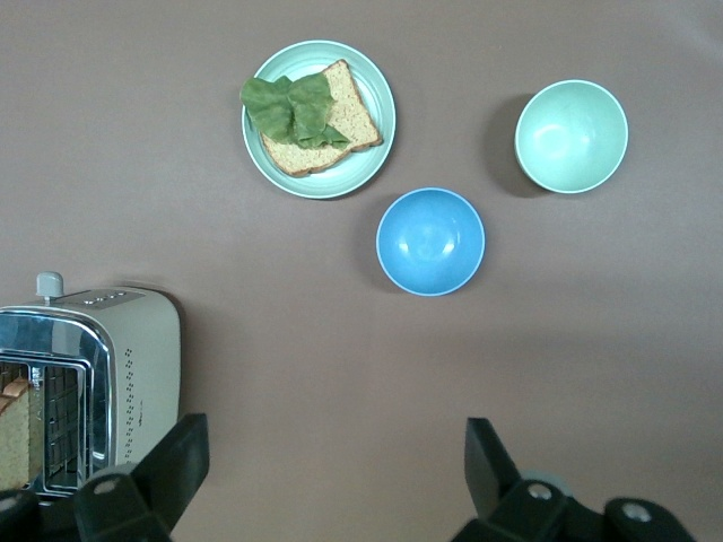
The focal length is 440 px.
Quick one: depth of the spot at x=137, y=50? A rough figure will do. Write numbers in words.
=> fifty-nine centimetres
Give the depth of the spot at x=685, y=298 relative to the camera. A rough figure will do. Write numbers in words.
=> sixty centimetres
Can you estimate how far the spot at x=479, y=383 is from the spot at x=137, y=50? A rough figure will do. Write numbers in words.
=> sixty-six centimetres
